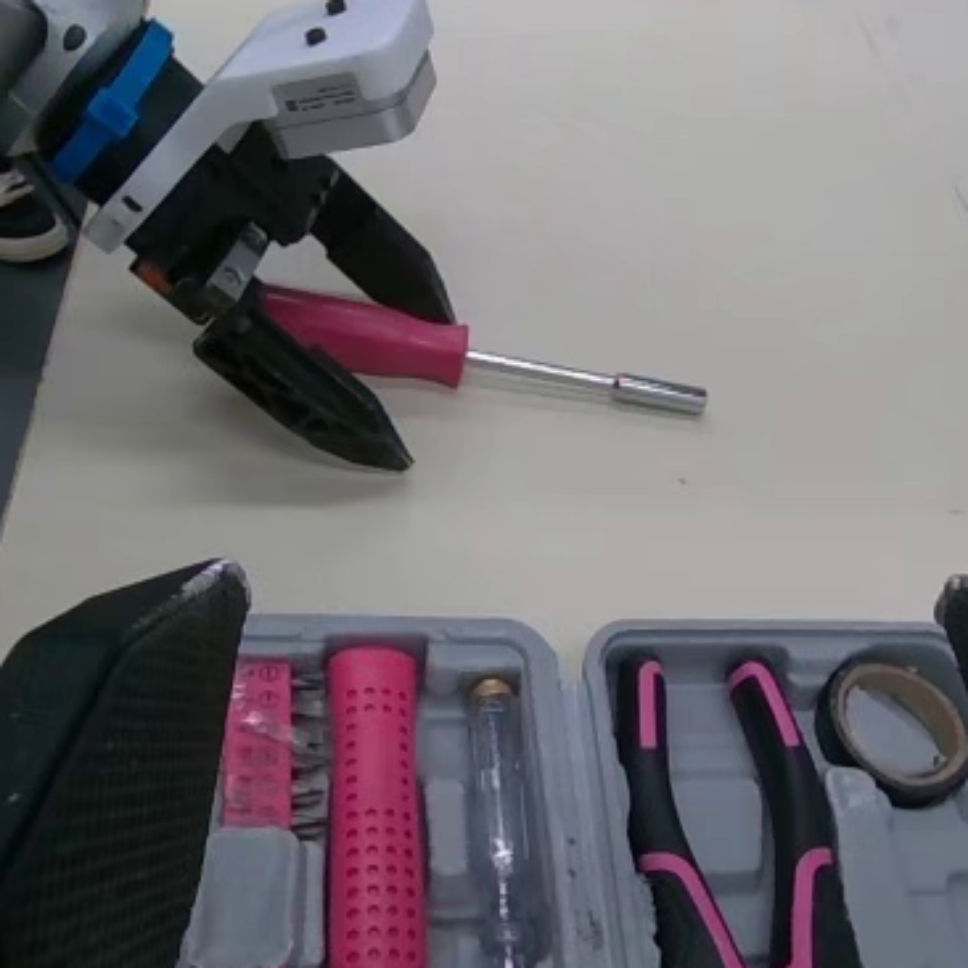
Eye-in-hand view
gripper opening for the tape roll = 0.043 m
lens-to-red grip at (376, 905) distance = 0.231 m
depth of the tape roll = 0.296 m
